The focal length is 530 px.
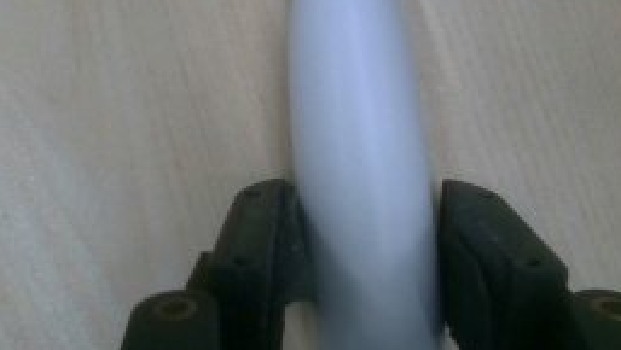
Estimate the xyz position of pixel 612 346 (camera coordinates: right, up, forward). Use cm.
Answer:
(3.5, -2.0, 6.0)

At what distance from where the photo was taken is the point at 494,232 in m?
0.08

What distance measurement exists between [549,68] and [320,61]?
0.182 feet

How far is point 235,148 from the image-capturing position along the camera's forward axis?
11.1 centimetres

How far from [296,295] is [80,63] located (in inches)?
2.64

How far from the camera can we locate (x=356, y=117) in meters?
0.08

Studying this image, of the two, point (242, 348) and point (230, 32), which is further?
point (230, 32)

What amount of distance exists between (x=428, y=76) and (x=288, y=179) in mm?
37

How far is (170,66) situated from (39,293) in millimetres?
56

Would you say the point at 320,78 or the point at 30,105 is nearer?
the point at 320,78

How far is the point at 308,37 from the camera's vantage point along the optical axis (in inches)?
3.48

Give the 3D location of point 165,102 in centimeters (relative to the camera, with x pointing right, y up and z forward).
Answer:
(-3.0, 1.5, 11.1)

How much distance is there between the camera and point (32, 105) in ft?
0.36

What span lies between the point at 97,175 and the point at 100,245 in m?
0.01

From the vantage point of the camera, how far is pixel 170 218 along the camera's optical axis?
111mm

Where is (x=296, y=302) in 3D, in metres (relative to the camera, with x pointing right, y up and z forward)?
(-0.003, -0.024, 0.096)

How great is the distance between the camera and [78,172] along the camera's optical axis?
111mm

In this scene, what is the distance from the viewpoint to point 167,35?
4.35 inches

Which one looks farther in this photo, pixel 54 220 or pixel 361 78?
pixel 54 220

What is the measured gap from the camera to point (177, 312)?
6.7 centimetres

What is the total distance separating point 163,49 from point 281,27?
0.03 metres
